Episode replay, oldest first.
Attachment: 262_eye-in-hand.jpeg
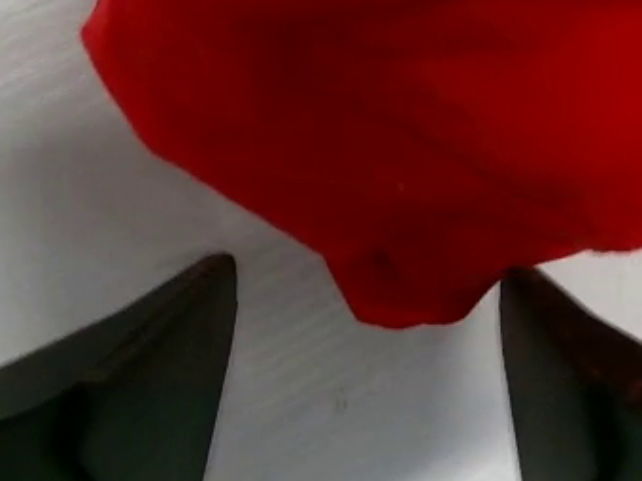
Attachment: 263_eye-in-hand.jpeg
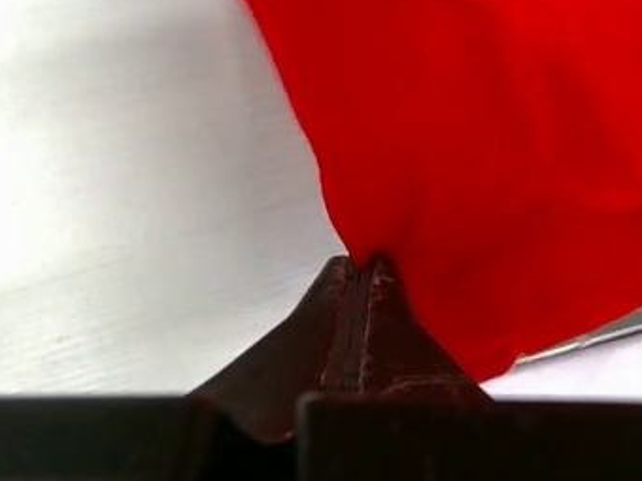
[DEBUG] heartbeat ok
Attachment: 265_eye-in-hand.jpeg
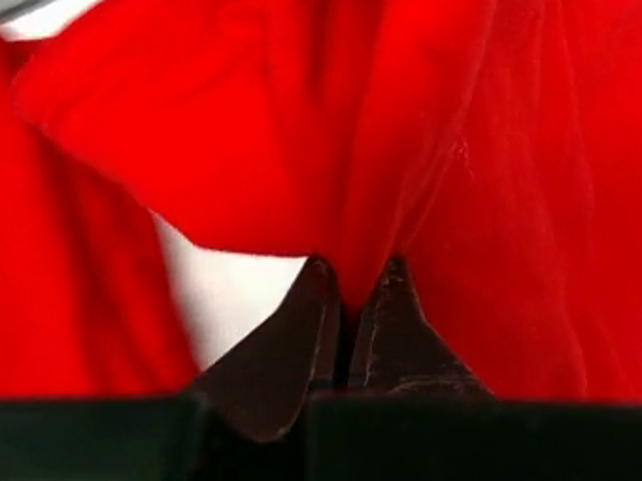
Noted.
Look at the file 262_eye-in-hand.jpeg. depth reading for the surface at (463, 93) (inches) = 3.2
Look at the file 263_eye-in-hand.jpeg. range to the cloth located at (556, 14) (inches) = 6.6
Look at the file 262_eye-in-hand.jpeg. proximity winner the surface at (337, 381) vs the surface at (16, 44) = surface at (16, 44)
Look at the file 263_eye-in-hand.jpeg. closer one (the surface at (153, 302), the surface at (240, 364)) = surface at (240, 364)
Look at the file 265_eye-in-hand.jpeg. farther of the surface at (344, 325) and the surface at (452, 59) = surface at (452, 59)
